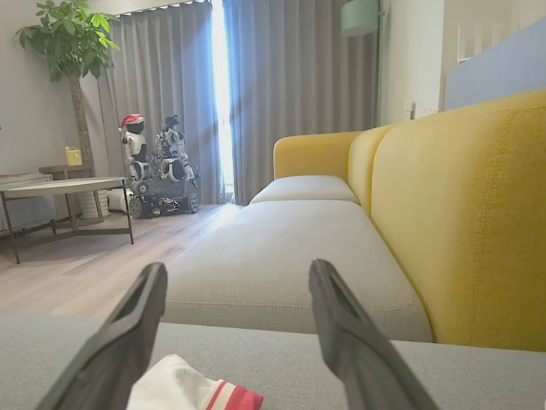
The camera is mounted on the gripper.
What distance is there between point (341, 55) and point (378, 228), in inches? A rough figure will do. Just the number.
108
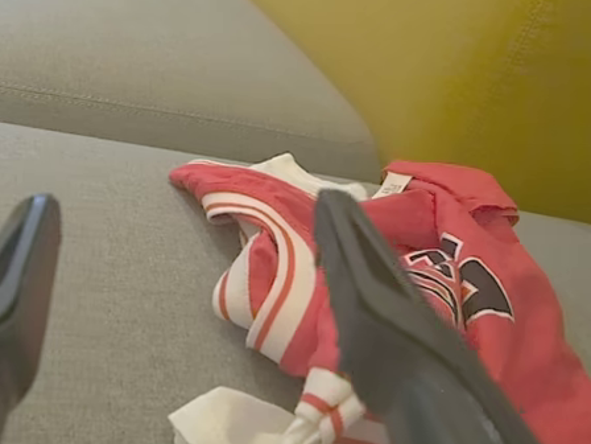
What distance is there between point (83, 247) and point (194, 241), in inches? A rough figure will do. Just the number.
3
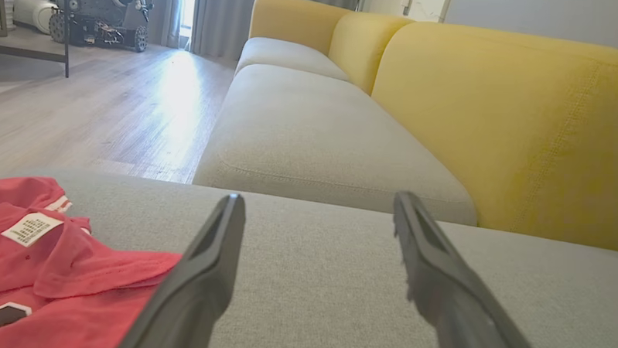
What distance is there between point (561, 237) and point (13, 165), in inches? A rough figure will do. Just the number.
57
